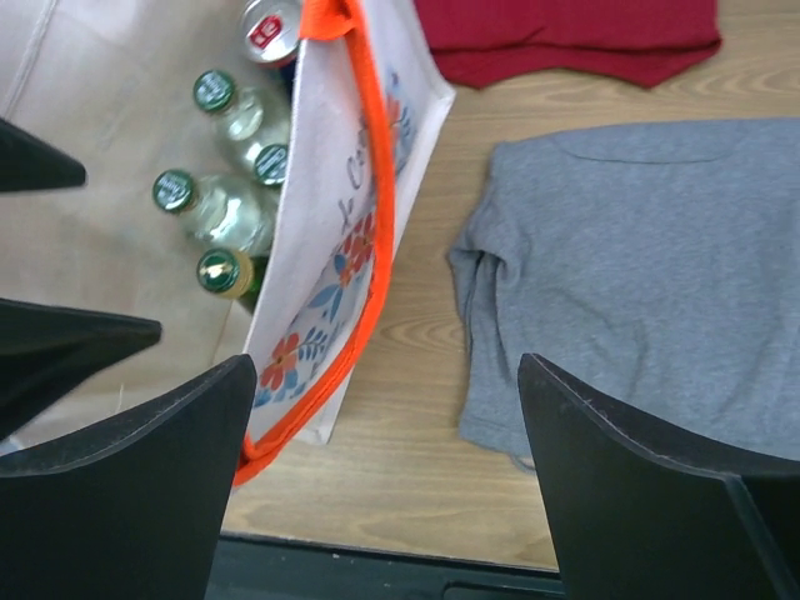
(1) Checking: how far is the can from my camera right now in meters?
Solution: 0.334
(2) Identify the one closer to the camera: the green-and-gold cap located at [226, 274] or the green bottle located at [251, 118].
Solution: green-and-gold cap
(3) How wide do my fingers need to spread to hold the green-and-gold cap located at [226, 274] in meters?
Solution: 0.030
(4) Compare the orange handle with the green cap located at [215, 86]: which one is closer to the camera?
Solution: orange handle
